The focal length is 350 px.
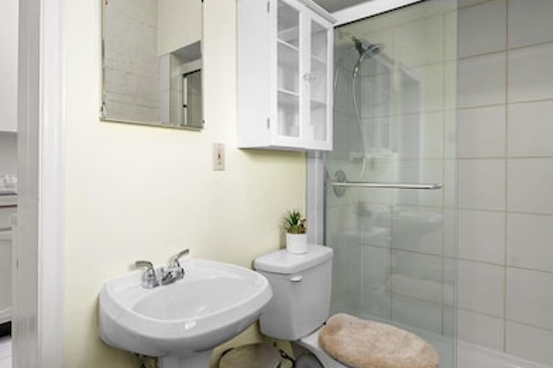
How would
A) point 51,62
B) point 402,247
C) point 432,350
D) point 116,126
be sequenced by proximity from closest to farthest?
1. point 51,62
2. point 116,126
3. point 432,350
4. point 402,247

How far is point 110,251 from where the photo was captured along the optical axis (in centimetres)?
105

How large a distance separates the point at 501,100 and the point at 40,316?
248cm

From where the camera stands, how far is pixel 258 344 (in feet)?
4.82

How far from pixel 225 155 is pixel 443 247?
45.3 inches

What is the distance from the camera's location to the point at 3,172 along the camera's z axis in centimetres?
251

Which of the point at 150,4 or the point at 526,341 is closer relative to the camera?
the point at 150,4

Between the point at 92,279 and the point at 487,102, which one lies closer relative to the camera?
the point at 92,279

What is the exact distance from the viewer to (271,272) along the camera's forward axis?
5.01 feet

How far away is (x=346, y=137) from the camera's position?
200 cm

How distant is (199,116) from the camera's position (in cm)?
133

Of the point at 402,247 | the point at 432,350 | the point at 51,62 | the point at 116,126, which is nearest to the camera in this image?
the point at 51,62

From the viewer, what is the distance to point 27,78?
3.14 feet

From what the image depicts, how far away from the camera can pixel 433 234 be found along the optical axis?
1.82 meters

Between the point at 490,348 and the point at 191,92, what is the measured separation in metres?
2.24

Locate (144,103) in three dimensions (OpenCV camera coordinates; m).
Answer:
(-0.45, -0.27, 1.12)

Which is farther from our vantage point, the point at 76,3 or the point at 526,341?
the point at 526,341

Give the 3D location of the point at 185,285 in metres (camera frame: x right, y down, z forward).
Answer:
(-0.31, 0.34, 1.15)

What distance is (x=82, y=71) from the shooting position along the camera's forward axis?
0.96m

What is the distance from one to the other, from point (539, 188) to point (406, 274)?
0.92 meters

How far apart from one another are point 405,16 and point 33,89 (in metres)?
1.72

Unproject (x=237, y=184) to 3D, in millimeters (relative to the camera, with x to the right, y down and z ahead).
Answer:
(-186, -3, 1546)

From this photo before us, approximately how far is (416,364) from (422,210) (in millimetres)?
748
